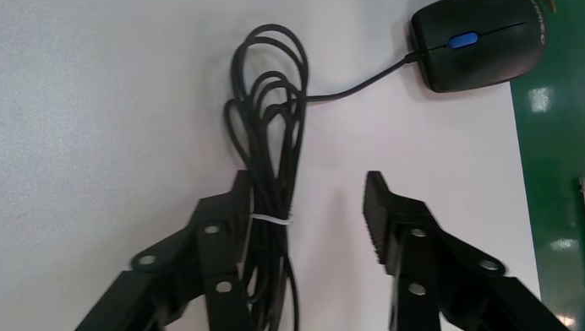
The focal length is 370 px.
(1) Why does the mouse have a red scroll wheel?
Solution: The scroll wheel is blue, not red.
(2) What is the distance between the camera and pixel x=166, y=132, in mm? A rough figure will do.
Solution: 159 mm.
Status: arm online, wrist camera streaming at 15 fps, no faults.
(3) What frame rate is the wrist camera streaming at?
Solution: 15 fps
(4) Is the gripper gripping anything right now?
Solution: No, its jaws are open and nothing is gripped between them, though the left one is right beside the bundled cable.
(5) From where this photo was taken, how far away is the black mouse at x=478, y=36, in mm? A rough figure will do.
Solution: 195 mm.
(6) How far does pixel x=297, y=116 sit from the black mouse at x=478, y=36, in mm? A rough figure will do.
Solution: 108 mm.
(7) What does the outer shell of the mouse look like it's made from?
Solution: It seems to be made of black plastic.
